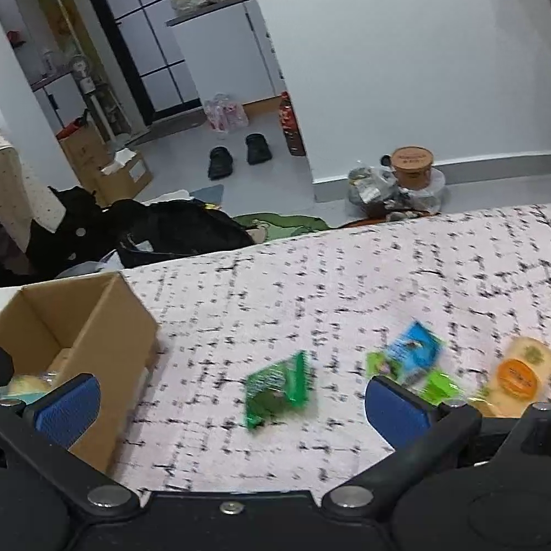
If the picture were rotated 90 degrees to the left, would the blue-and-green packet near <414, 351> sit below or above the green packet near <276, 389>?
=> Above
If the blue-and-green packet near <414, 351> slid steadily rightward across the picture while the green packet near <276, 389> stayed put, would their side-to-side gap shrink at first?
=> No
